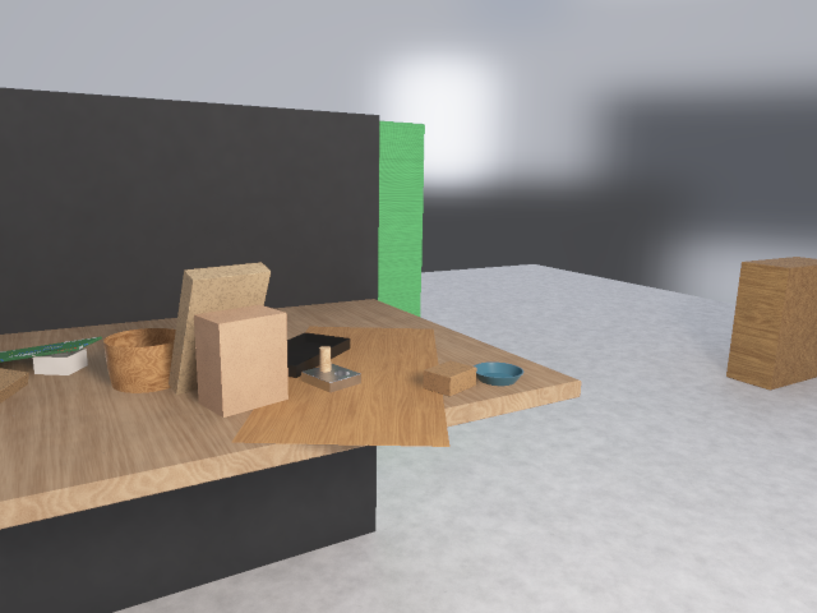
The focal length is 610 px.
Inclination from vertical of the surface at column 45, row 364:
0 deg
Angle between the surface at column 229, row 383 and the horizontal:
90 deg
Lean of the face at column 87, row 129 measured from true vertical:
0 deg
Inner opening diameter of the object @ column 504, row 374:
8 centimetres
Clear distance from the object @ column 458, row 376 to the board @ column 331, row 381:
10 centimetres
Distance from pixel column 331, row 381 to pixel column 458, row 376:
19 centimetres
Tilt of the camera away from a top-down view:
78 deg
